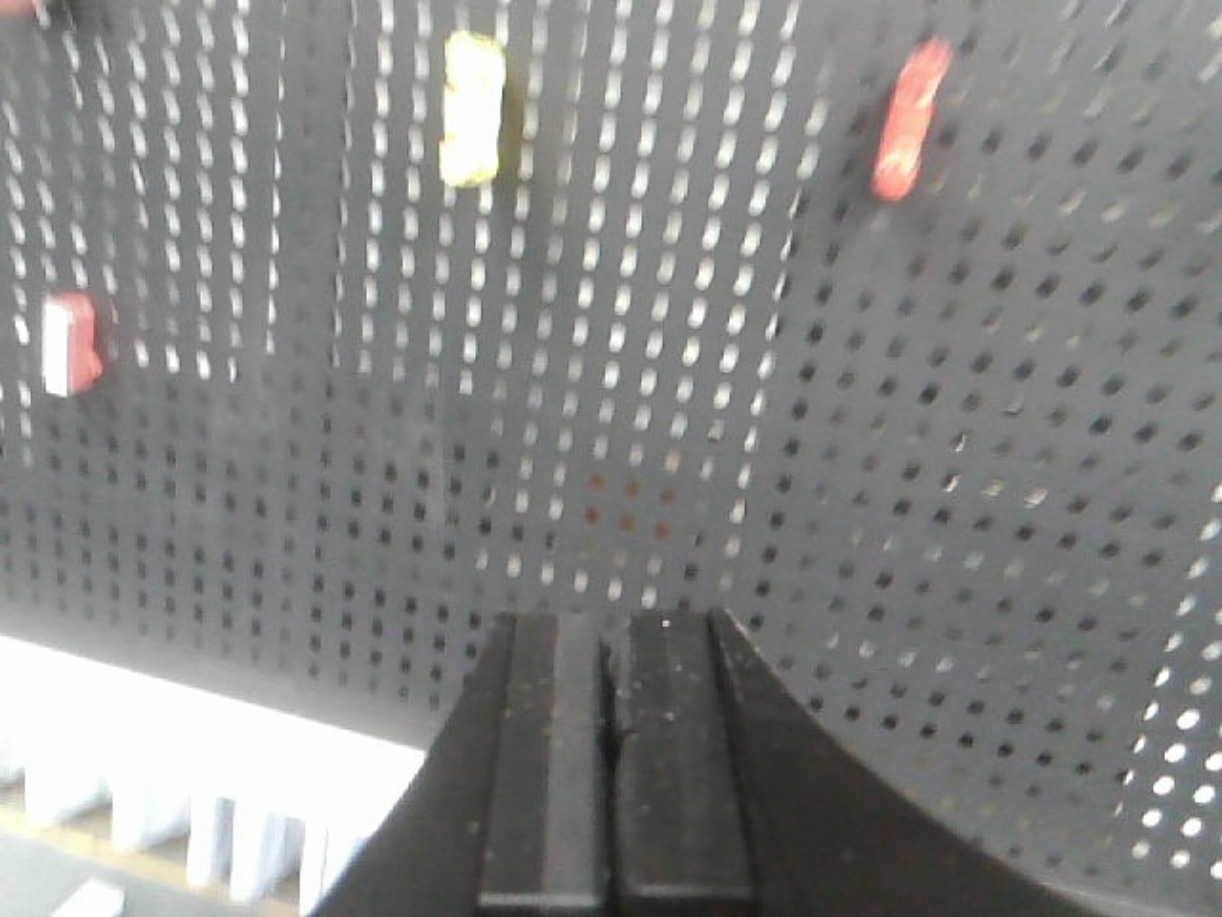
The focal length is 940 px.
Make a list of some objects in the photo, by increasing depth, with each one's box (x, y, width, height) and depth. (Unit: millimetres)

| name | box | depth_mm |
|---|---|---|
| red and white object | [873, 38, 80, 165] | 326 |
| gray perforated board | [0, 0, 1222, 911] | 417 |
| red and white object | [42, 292, 61, 105] | 433 |

